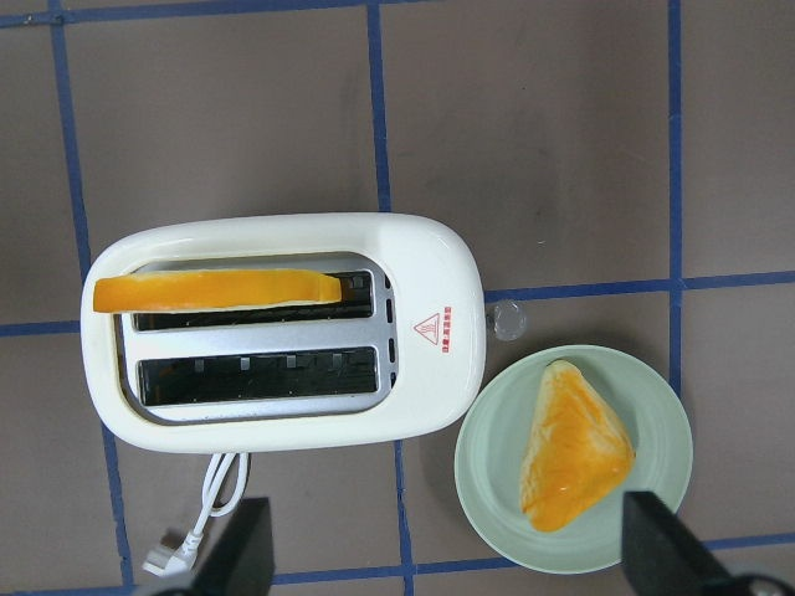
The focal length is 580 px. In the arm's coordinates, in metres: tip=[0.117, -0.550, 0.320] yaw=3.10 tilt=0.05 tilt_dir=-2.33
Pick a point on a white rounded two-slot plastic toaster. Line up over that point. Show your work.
White rounded two-slot plastic toaster: pixel (379, 365)
Spot straight below the gripper: (413, 382)
Error right in the image: about -0.018 m
Error up in the image: about 0.009 m
Image right, in the arm's axes = (cos(yaw), sin(yaw)) = (cos(3.10), sin(3.10)) = (-0.999, 0.042)
Image up, in the arm's axes = (-sin(yaw), cos(yaw)) = (-0.042, -0.999)
Move = error right * image right + error up * image up = -0.018 * (-0.999, 0.042) + 0.009 * (-0.042, -0.999) = (0.018, -0.010) m
Goal = tip + move = (0.117, -0.550) + (0.018, -0.010) = (0.135, -0.560) m
Distance to move = sqrt(0.018^2 + (-0.010)^2) = 0.021 m
Lined up to begin with (within 0.02 m)? 0.021 >= 0.02, so no
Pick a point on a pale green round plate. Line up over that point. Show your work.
Pale green round plate: pixel (495, 431)
Spot straight below the gripper: (413, 382)
Error right in the image: about 0.076 m
Error up in the image: about -0.082 m
Image right, in the arm's axes = (cos(yaw), sin(yaw)) = (cos(3.10), sin(3.10)) = (-0.999, 0.042)
Image up, in the arm's axes = (-sin(yaw), cos(yaw)) = (-0.042, -0.999)
Move = error right * image right + error up * image up = 0.076 * (-0.999, 0.042) + (-0.082) * (-0.042, -0.999) = (-0.072, 0.085) m
Goal = tip + move = (0.117, -0.550) + (-0.072, 0.085) = (0.045, -0.465) m
Distance to move = sqrt((-0.072)^2 + 0.085^2) = 0.111 m
Lined up to begin with (within 0.02 m)? 0.111 >= 0.02, so no
